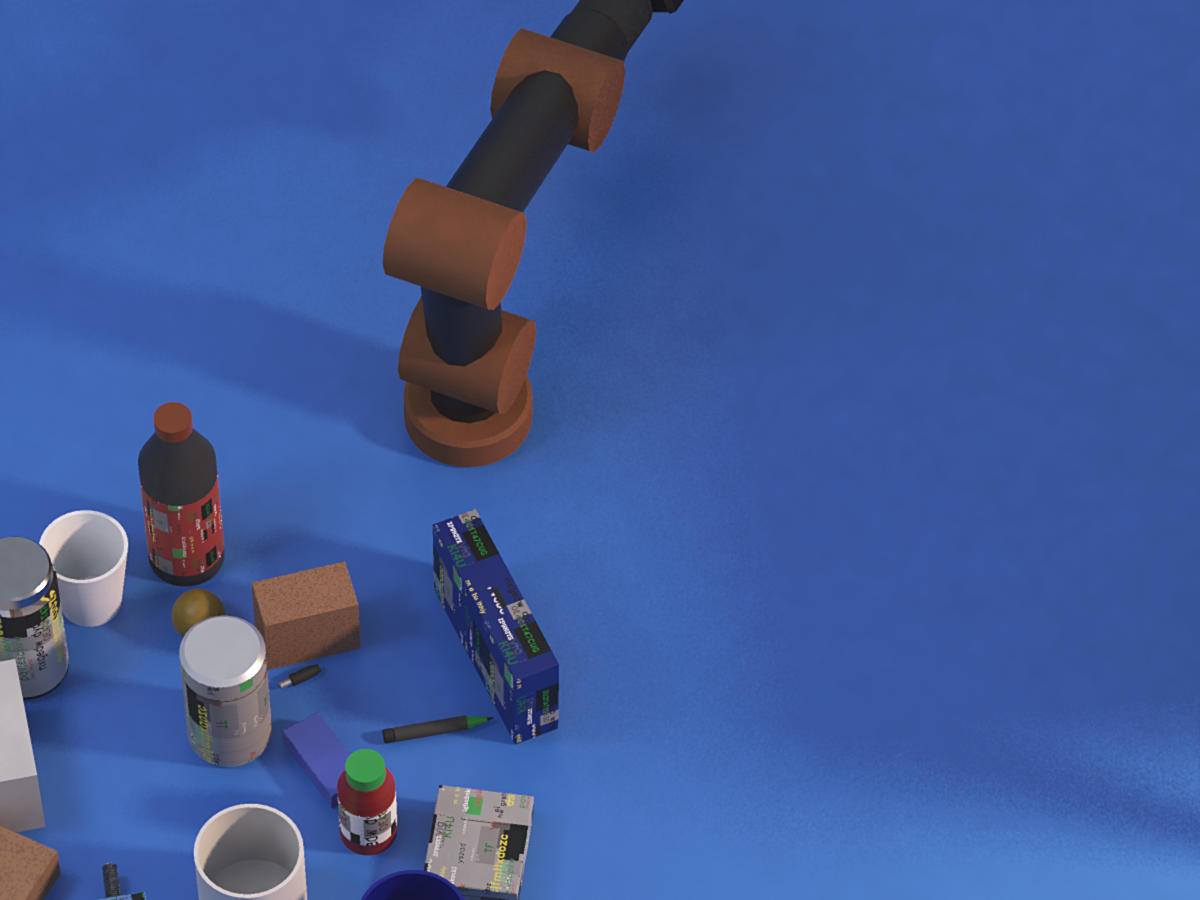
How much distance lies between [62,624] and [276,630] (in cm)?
16.7

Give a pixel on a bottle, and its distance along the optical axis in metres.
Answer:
(367, 804), 3.439 metres

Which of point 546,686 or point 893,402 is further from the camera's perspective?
point 893,402

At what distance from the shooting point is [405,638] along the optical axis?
361.4 centimetres

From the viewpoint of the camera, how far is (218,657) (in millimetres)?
3454

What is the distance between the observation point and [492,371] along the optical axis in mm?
3624

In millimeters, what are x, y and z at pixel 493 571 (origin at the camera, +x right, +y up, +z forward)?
(-83, -95, 3540)

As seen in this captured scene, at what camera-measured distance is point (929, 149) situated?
392.3 cm

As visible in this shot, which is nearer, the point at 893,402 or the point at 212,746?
the point at 212,746

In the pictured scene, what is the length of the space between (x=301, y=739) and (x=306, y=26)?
75.9 cm

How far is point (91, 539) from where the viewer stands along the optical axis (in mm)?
3608

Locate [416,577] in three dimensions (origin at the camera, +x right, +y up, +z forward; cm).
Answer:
(-14.8, -10.3, 364.9)

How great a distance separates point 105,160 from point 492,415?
0.45 meters

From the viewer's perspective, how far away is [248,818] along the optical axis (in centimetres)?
343.7

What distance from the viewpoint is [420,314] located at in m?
3.64

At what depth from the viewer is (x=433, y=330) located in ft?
11.81

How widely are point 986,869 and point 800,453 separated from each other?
41.9cm
